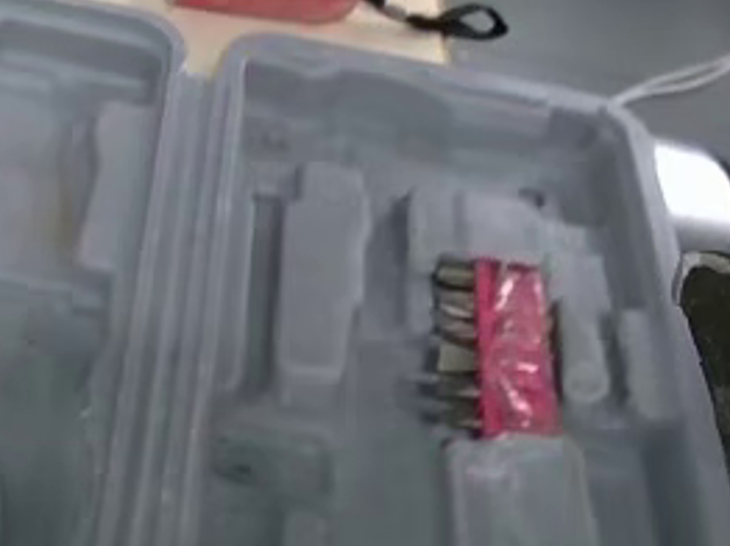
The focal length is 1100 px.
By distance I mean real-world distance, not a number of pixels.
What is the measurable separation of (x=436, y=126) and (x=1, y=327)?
0.13 metres

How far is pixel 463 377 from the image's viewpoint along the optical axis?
0.26m

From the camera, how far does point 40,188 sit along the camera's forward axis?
10.11 inches

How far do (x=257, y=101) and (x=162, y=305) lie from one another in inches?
2.96

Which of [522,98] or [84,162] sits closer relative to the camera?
[84,162]

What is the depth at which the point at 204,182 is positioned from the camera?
0.26m

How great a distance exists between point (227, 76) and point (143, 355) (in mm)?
85

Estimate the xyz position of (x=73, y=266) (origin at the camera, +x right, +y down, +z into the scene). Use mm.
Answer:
(-67, -2, 245)

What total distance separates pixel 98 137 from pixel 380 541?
0.12 m

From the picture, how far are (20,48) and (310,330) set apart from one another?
0.11 m

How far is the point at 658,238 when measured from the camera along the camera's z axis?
0.29 metres

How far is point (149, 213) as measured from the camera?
250 millimetres

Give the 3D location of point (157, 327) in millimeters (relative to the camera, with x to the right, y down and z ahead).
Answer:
(-45, 11, 234)

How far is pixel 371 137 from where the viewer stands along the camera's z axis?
0.980ft

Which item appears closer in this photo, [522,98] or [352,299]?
[352,299]

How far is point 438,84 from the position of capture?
0.30m

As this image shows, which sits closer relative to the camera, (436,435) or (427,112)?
(436,435)

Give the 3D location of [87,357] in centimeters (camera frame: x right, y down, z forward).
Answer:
(-6.1, 1.8, 23.5)

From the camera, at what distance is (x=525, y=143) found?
31.1 centimetres

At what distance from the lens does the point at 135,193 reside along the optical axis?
0.26 metres

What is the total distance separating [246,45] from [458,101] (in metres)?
0.06
